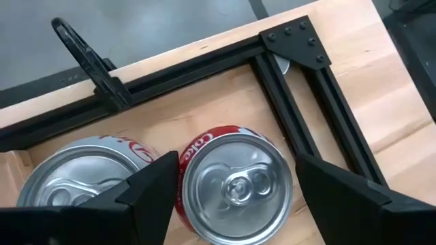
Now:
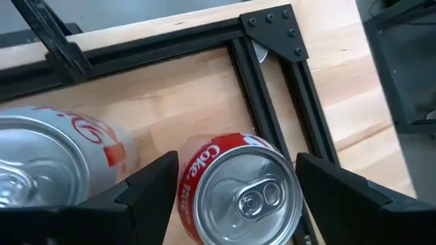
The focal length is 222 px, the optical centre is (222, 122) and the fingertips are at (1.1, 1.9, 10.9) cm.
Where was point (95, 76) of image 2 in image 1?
[134, 104]
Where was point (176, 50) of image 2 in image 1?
[203, 72]
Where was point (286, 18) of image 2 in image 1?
[304, 28]
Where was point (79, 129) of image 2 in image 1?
[136, 152]
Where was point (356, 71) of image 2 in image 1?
[384, 70]
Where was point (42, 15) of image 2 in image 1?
[91, 57]
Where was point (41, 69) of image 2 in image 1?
[91, 103]
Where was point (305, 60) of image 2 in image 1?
[328, 66]
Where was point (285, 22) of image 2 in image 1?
[303, 33]
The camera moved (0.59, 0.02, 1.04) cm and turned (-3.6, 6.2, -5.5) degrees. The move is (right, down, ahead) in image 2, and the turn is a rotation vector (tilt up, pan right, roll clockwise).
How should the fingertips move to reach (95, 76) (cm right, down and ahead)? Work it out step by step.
Match in image 1: (134, 104)
Lens distortion: small, but the point shifts too little to triangulate reliably
Estimated depth ~ 19.0 cm
Right of the camera = (x - centre x) * depth / focal length = (95 - 222) * 19.0 / 222 = -10.9 cm
Down from the camera = (y - centre y) * depth / focal length = (76 - 122) * 19.0 / 222 = -3.9 cm
From the fingertips = (right, down, depth) - fingertips = (-10.9, -3.9, 19.0) - (1.1, 1.9, 10.9) = (-12.0, -5.8, 8.1) cm
Between the fingers? no
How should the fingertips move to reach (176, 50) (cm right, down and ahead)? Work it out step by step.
Match in image 1: (203, 72)
Lens distortion: small
Corrected for the turn = (203, 72) rotated by (3.6, -6.2, 5.5) degrees = (184, 53)
Parallax in x = 184 - 176 = 8 px, too small to triangulate
Estimated depth ~ 20.0 cm
Right of the camera = (x - centre x) * depth / focal length = (176 - 222) * 20.0 / 222 = -4.1 cm
Down from the camera = (y - centre y) * depth / focal length = (50 - 122) * 20.0 / 222 = -6.5 cm
From the fingertips = (right, down, depth) - fingertips = (-4.1, -6.5, 20.0) - (1.1, 1.9, 10.9) = (-5.2, -8.4, 9.1) cm
Between the fingers? no
